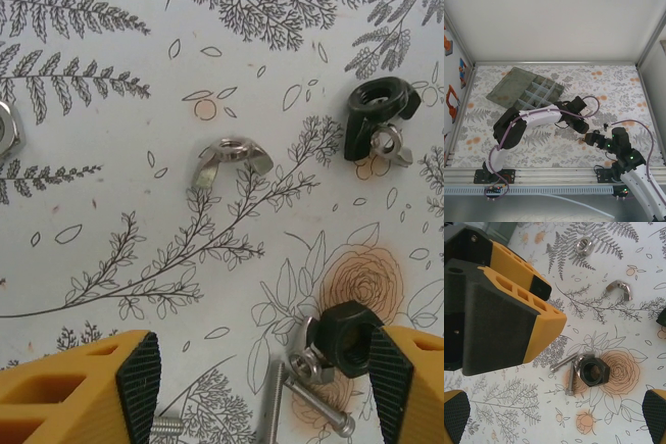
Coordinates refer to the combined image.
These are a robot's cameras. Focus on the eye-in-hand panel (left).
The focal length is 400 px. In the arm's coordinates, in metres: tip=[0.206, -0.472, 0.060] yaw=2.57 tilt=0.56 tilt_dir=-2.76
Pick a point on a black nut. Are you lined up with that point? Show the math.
Black nut: at (343, 339)
Spot straight below the gripper: (216, 301)
Offset right in the picture ≈ 0.043 m
Offset up in the picture ≈ -0.015 m
Picture right, in the arm's axes = (cos(yaw), sin(yaw)) = (cos(2.57), sin(2.57)) = (-0.841, 0.541)
Picture up, in the arm's axes = (-sin(yaw), cos(yaw)) = (-0.541, -0.841)
Move = offset right × picture right + offset up × picture up = 0.043 × (-0.841, 0.541) + (-0.015) × (-0.541, -0.841) = (-0.028, 0.036) m
Target = tip + move = (0.206, -0.472) + (-0.028, 0.036) = (0.178, -0.436) m
Distance to move = √((-0.028)² + 0.036²) = 0.046 m
Lined up (within 0.02 m)? 0.046 ≥ 0.02, so no
